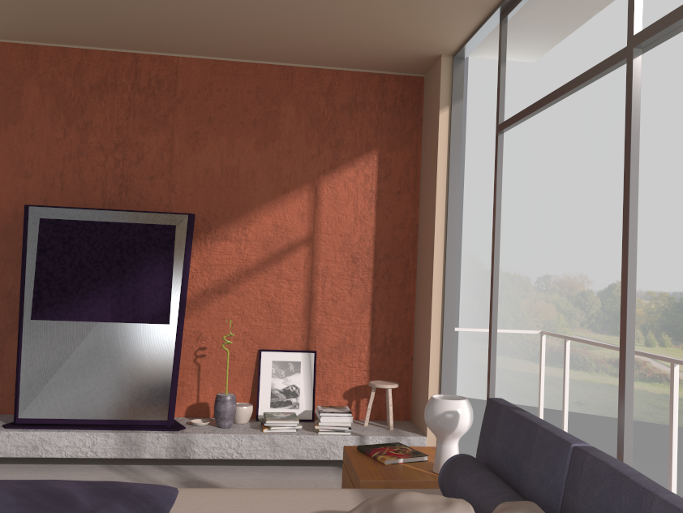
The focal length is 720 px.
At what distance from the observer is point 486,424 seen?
2.97 m

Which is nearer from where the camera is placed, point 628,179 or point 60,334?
point 628,179

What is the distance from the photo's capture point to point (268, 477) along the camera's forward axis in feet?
16.8

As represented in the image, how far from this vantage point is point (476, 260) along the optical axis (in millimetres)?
23231

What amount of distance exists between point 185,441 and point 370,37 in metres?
3.17

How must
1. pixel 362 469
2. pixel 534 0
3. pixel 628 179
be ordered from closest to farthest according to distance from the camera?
pixel 628 179 < pixel 362 469 < pixel 534 0

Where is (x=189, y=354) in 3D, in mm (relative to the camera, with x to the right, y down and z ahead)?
(-1204, 773, 5759)

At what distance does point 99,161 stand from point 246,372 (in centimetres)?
203

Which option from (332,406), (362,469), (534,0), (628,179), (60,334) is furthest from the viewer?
(332,406)

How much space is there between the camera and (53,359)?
5.20 metres

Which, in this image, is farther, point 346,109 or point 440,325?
point 346,109

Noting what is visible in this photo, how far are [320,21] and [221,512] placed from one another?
11.1 feet

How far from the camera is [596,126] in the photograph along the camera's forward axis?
21.3 metres

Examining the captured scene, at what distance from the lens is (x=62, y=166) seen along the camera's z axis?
18.6 ft

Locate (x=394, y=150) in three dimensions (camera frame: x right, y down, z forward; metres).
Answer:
(0.44, -0.88, 5.98)

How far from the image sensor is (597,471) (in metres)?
2.03

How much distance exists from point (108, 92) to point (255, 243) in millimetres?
1658

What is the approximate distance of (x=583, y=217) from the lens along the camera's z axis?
2142 cm

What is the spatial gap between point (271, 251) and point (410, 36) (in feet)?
6.58

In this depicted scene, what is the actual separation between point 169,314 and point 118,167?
4.27ft

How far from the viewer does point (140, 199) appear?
5739mm

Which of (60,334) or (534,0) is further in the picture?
(60,334)

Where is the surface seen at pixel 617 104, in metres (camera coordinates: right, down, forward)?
(8.19, -4.51, 21.00)
